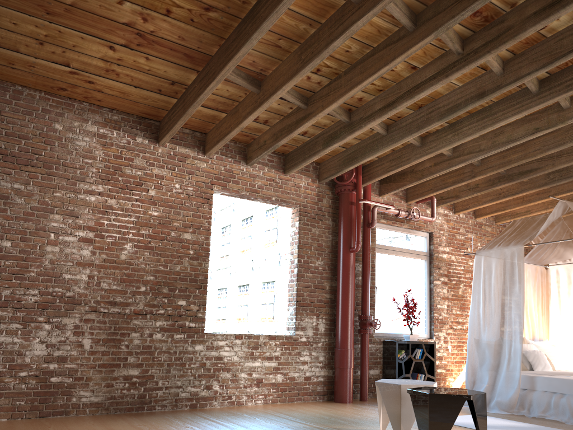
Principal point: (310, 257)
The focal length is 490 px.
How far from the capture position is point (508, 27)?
4.01 metres

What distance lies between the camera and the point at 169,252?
5.83 meters

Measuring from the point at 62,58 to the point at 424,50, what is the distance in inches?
134

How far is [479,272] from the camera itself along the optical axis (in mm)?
6791

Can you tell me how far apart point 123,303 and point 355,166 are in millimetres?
3352

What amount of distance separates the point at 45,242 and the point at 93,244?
18.2 inches

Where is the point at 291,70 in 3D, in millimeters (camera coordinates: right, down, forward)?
(-185, -1720, 4545)

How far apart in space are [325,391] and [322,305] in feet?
3.85

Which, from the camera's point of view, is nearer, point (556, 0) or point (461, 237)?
point (556, 0)

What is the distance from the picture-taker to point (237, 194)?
650 cm

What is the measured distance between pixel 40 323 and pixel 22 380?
565 millimetres

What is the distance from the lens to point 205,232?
612 cm

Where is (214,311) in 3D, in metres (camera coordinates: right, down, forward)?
(-6.94, 3.88, 35.56)

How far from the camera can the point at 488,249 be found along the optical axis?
6761 mm

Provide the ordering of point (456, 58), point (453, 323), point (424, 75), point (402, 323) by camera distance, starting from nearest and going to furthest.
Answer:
point (456, 58) → point (424, 75) → point (402, 323) → point (453, 323)

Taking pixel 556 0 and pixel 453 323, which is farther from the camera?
pixel 453 323

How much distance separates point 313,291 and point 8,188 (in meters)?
3.84

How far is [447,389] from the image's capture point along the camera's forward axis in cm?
402

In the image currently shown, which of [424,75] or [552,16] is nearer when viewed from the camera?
[552,16]

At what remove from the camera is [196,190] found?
610 centimetres

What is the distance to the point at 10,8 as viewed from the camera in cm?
400

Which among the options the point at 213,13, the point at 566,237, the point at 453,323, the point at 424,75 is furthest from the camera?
the point at 453,323

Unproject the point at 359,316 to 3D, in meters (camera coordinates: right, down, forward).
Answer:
(0.70, 0.84, 7.10)
